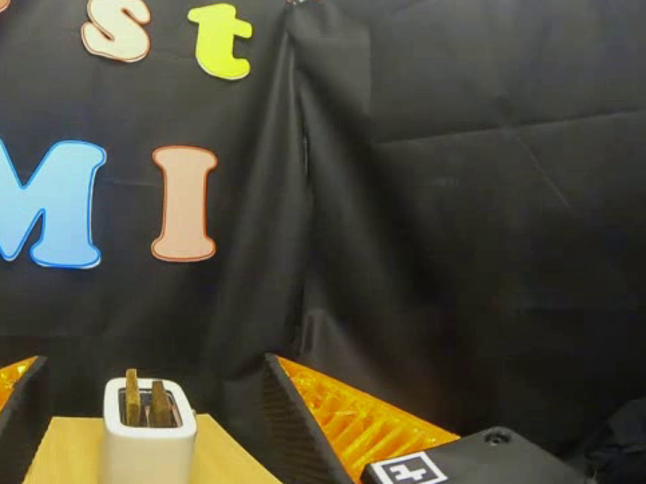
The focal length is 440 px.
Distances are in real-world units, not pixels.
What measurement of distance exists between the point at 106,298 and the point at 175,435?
529mm

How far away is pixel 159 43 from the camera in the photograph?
98.9cm

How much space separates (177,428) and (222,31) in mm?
1159

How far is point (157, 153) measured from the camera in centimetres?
96.9

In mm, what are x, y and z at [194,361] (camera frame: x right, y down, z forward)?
(-305, 356, 1046)

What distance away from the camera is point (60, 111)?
2.656ft

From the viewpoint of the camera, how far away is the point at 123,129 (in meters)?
0.916

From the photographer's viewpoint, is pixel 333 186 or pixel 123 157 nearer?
pixel 123 157

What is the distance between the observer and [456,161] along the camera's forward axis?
2.900ft

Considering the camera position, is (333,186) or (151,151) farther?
(333,186)

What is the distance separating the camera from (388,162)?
1.002 metres

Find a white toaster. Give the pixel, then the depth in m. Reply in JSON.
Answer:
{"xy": [147, 440], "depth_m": 0.471}

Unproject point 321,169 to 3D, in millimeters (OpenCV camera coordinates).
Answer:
(0, -216, 1143)

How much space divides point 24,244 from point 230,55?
818mm

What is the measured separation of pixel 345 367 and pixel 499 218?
1.723 feet

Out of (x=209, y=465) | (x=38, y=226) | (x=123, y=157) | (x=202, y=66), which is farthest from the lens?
(x=202, y=66)

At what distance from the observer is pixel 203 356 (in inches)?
42.13

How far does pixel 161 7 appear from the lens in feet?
3.267
